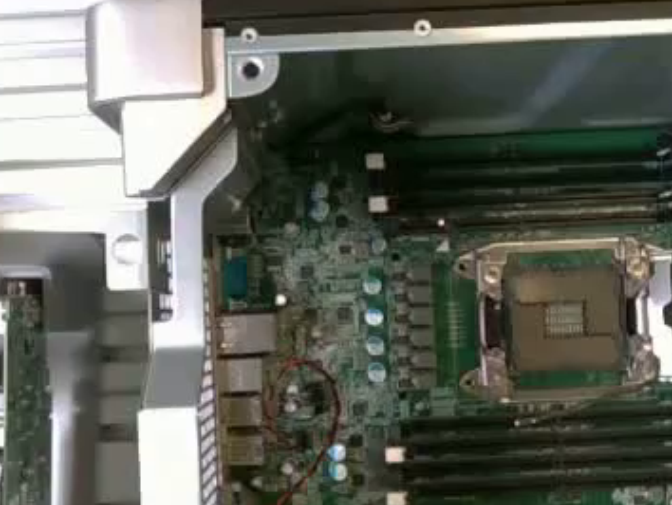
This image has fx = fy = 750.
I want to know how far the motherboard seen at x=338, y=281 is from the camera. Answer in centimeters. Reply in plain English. I'd estimate 36.4cm.
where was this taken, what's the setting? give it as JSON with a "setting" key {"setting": "inside an open computer case"}
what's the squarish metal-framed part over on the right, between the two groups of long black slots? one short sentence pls It's a processor socket.
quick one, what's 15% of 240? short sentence 15% of 240 is 36.
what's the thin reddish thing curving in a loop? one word Wire
